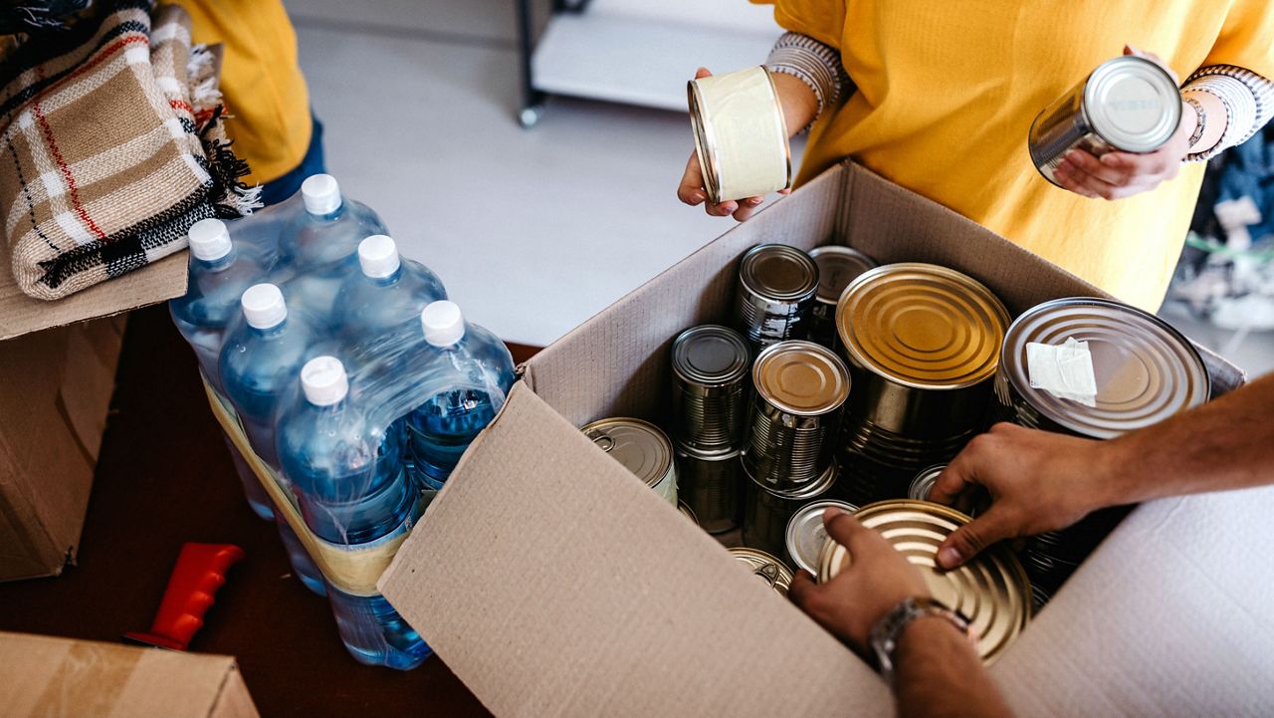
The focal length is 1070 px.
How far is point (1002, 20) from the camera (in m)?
0.874
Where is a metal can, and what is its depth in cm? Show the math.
Position in the image: (915, 370)
Opposite edges: (887, 495), (936, 266)
Span in pixels = sqrt((936 - 887)^2 + (495 - 266)^2) = 234 px
Actual span ≈ 19.2 cm
Depth = focal length * actual span / span in pixels = 1070 * 19.2 / 234 = 87.8 cm
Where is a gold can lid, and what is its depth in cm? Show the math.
Position in the image: (955, 587)
Opposite edges: (856, 513), (1029, 617)
Span in pixels = sqrt((1029 - 856)^2 + (617 - 513)^2) = 202 px
Actual span ≈ 13.7 cm
Depth = focal length * actual span / span in pixels = 1070 * 13.7 / 202 = 72.6 cm
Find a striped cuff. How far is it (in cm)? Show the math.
Position in the image: (810, 68)
Opposite edges: (778, 39), (841, 96)
Span in pixels = sqrt((841 - 778)^2 + (96 - 39)^2) = 85 px
Actual span ≈ 8.0 cm
Depth = focal length * actual span / span in pixels = 1070 * 8.0 / 85 = 100.7 cm
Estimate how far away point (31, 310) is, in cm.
83.1
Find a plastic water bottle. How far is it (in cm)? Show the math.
Position in the image: (351, 501)
Opposite edges: (317, 359), (392, 667)
Span in pixels = sqrt((392 - 317)^2 + (667 - 359)^2) = 317 px
Actual span ≈ 22.1 cm
Depth = focal length * actual span / span in pixels = 1070 * 22.1 / 317 = 74.6 cm
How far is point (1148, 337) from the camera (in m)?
0.818
